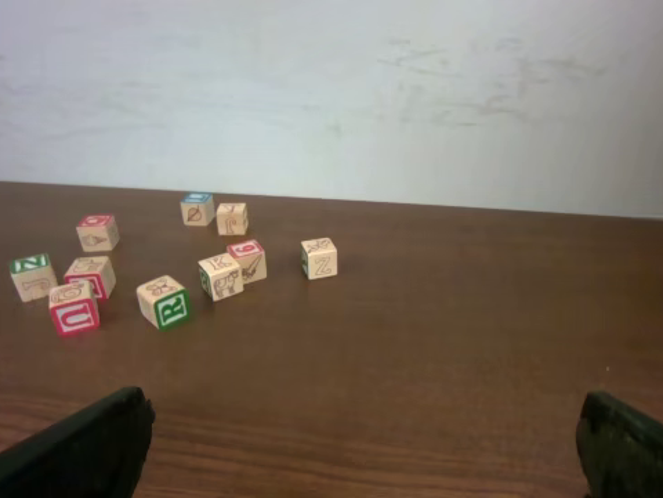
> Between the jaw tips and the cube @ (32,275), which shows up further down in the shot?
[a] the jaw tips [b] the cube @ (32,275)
a
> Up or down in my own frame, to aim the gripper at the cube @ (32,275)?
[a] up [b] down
b
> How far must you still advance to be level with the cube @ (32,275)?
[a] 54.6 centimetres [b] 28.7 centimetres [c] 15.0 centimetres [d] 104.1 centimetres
b
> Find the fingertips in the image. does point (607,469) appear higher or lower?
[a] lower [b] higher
a
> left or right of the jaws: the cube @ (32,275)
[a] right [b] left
b
